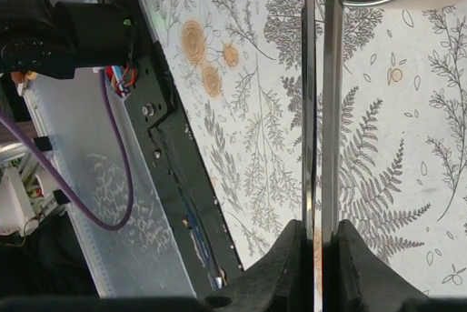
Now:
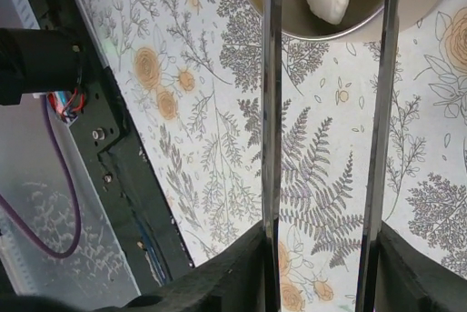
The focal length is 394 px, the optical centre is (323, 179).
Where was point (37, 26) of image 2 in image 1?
[95, 0]
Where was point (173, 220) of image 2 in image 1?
[217, 201]
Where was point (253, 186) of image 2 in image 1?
[295, 171]
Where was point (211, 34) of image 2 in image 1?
[255, 4]
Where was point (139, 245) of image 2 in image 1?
[184, 222]
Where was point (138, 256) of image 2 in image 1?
[184, 233]
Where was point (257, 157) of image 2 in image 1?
[299, 141]
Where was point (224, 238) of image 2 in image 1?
[265, 224]
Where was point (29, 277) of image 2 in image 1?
[93, 243]
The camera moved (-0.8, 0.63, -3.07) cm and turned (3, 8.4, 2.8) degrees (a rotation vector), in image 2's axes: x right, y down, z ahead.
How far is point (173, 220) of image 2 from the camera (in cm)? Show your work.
Match in image 1: (217, 201)
Lens distortion: small
With the camera's turn undone = (217, 201) rotated by (-3, -8.4, -2.8) degrees = (153, 230)
Parallax in x = 153 - 173 = -20 px
Pixels from centre = 153 - 323 = -170 px
Depth = (focal length * move right - pixels from centre * move ahead) / parallax = (394 * (-0.8) - (-170) * (-3.07)) / (-20) = (-315.2 - 521.9) / (-20) = -837.1 / (-20) = 41.9 cm
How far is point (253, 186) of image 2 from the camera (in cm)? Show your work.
Match in image 1: (295, 171)
Lens distortion: small
With the camera's turn undone = (295, 171) rotated by (-3, -8.4, -2.8) degrees = (236, 195)
Parallax in x = 236 - 253 = -17 px
Pixels from centre = 236 - 323 = -87 px
Depth = (focal length * move right - pixels from centre * move ahead) / parallax = (394 * (-0.8) - (-87) * (-3.07)) / (-17) = (-315.2 - 267.09) / (-17) = -582.29 / (-17) = 34.3 cm
